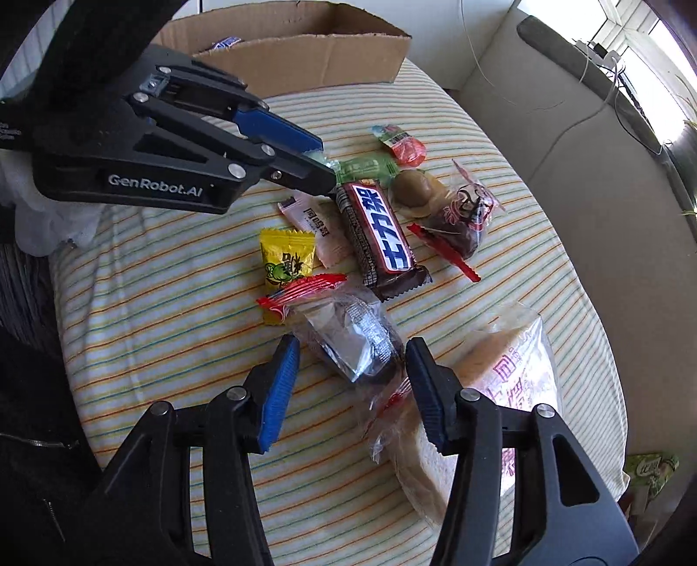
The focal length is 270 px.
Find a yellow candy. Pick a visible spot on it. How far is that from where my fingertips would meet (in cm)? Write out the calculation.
Where the fingertips would meet: at (351, 349), depth ≈ 12.9 cm
Yellow candy: at (287, 259), depth ≈ 12.4 cm
Forward = object depth - fingertip depth = 12.4 - 12.9 = -0.5 cm
Right of the fingertips ≈ -3.0 cm
Down from the fingertips ≈ -4.4 cm
Straight-line distance = √(forward² + right² + down²) = √((-0.5)² + (-3.0)² + (-4.4)²) = 5.3 cm
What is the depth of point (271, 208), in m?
0.148
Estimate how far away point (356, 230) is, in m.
0.140
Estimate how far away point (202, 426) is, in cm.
6.4
